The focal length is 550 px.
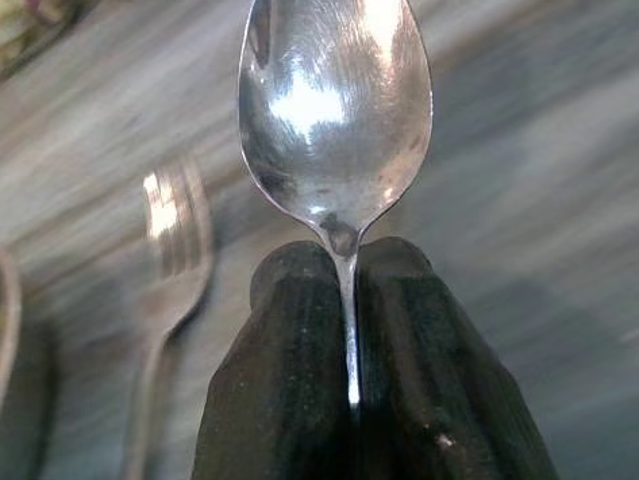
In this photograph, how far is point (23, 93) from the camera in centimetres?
34.5

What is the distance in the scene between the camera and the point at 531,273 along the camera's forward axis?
10.0cm

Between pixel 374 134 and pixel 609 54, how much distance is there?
5.4cm

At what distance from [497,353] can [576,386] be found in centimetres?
1.3

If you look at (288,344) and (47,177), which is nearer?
(288,344)

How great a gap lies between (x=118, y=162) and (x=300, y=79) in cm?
13.0

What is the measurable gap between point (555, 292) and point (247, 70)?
0.073 meters

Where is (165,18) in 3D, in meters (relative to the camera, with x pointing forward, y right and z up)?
(0.285, -0.082, 0.118)

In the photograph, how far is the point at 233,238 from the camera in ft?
0.492

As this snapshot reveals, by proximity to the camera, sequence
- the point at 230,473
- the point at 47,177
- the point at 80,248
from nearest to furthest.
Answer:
the point at 230,473
the point at 80,248
the point at 47,177

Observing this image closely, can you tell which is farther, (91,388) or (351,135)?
(91,388)

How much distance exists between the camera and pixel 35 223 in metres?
0.224

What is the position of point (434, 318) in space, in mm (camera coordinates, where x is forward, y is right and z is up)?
(73, 15, -10)

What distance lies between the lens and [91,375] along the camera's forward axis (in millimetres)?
148

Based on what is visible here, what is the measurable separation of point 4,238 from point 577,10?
231 mm

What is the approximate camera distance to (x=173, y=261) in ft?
0.516

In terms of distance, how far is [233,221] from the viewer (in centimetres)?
15.4

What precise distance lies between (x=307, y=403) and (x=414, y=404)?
12 mm

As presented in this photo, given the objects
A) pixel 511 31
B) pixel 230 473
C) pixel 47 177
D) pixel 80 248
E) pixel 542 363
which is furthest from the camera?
pixel 47 177

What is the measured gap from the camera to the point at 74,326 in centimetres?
16.6

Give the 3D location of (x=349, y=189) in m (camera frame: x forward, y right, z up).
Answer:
(0.110, 0.006, 0.010)

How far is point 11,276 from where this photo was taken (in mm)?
160

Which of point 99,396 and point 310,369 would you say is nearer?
point 310,369
